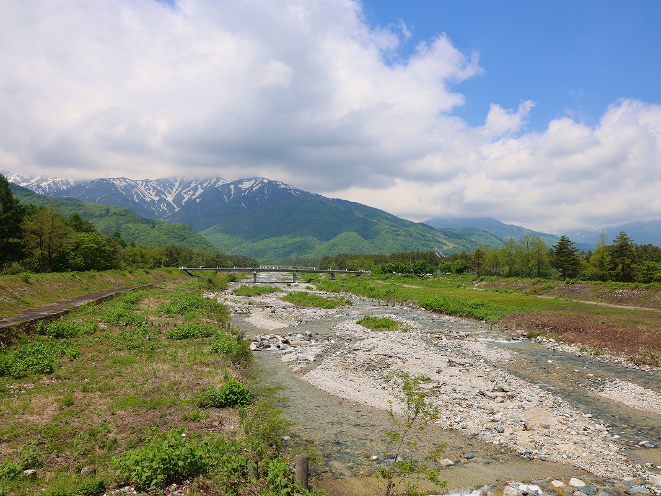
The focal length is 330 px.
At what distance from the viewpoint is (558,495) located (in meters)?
11.5

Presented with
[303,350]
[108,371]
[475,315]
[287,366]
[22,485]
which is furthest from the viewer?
[475,315]

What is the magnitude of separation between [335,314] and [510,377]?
33.4 meters

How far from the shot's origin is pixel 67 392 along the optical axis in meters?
15.7

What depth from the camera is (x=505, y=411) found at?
59.0ft

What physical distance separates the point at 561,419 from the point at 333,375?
13.2 metres

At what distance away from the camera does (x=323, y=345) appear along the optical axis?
3332 cm

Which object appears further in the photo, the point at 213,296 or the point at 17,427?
the point at 213,296

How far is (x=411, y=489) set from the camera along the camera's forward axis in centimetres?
1071

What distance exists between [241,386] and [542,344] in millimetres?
33523

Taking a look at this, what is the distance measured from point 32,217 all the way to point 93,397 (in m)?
74.0

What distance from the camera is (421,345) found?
33.3m

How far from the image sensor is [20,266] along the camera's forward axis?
55.8 m

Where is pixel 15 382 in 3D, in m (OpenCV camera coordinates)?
(-15.66, 6.71, 15.90)

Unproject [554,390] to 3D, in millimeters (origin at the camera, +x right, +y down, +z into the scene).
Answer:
(14231, 9129, 21850)

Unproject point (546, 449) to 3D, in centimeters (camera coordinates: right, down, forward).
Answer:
(907, 849, 1443)

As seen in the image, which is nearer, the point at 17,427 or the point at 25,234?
the point at 17,427

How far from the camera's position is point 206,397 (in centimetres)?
1645

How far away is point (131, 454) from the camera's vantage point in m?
10.1

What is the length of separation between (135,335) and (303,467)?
78.0 feet

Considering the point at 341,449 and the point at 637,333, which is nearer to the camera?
the point at 341,449

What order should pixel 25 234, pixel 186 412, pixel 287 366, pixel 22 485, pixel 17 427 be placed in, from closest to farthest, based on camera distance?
pixel 22 485 → pixel 17 427 → pixel 186 412 → pixel 287 366 → pixel 25 234

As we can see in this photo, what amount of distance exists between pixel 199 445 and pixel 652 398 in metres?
25.9
